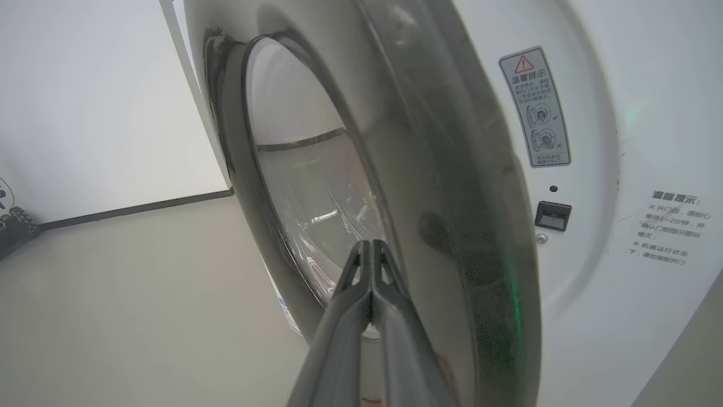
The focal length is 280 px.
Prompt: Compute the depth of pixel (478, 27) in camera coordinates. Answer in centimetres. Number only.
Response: 19.2

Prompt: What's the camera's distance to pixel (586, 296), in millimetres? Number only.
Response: 227

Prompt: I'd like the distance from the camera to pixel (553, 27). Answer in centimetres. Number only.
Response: 16.5

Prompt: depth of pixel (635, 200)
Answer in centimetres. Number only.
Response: 17.7

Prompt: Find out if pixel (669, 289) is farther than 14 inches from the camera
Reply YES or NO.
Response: NO

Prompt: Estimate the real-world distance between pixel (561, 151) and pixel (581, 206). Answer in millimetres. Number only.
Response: 44

